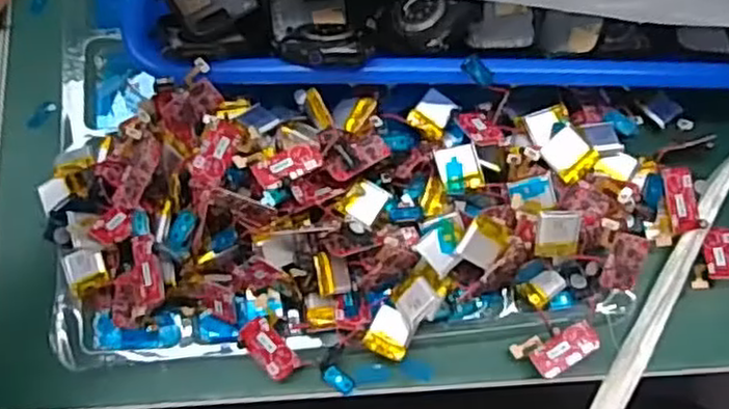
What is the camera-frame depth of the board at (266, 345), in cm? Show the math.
Edge pixels: (247, 322), (290, 375)
Physical span across the line of sight ≈ 3.0 cm
Apparent span = √((290 - 247)² + (375 - 322)²) = 68 px
Focal length ≈ 740 px
Depth = focal length · physical span / apparent span = 740 · 3.0 / 68 = 32.6 cm
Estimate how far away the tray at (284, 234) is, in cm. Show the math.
Edge pixels: (54, 296), (647, 242)
Physical span across the line of sight ≈ 26.9 cm
Apparent span = √((647 - 54)² + (296 - 242)²) = 595 px
Depth = focal length · physical span / apparent span = 740 · 26.9 / 595 = 33.5 cm
